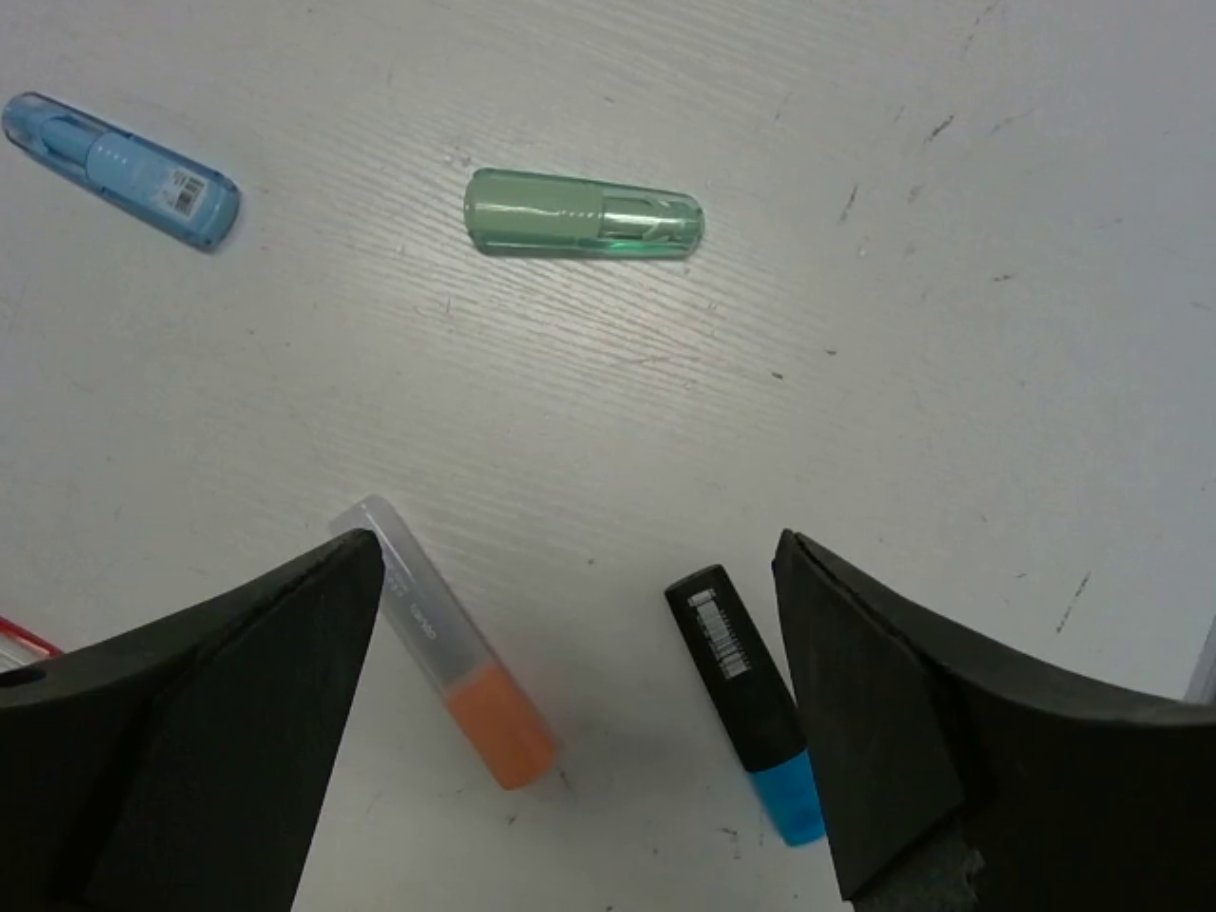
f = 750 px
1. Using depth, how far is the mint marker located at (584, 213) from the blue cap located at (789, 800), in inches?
around 8.8 in
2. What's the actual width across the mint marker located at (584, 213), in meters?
around 0.027 m
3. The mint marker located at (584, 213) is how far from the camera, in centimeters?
around 26.4 cm
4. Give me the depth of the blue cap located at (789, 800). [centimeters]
around 26.8 cm
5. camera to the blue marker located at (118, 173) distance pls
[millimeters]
around 261 mm
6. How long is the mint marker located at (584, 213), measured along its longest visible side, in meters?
around 0.085 m
